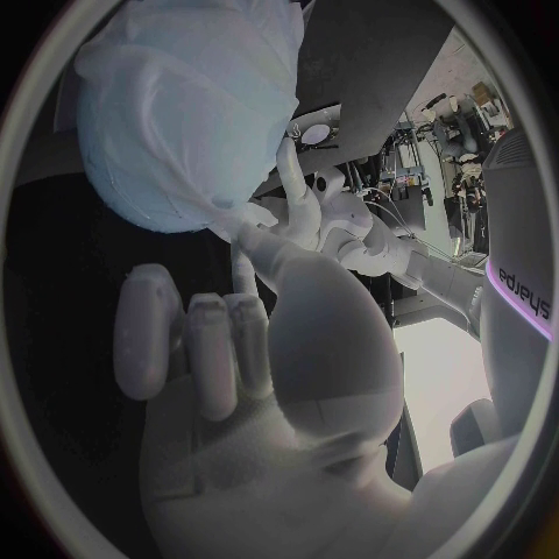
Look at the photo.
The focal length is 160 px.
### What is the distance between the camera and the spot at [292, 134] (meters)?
Roughly 0.317 meters

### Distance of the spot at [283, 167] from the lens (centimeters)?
Roughly 13.9 centimeters

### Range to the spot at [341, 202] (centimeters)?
Roughly 22.1 centimeters

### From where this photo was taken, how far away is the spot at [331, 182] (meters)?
Roughly 0.201 meters

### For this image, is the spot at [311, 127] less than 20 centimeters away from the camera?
No

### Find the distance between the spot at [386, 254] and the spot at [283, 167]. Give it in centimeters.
Roughly 24.0 centimeters

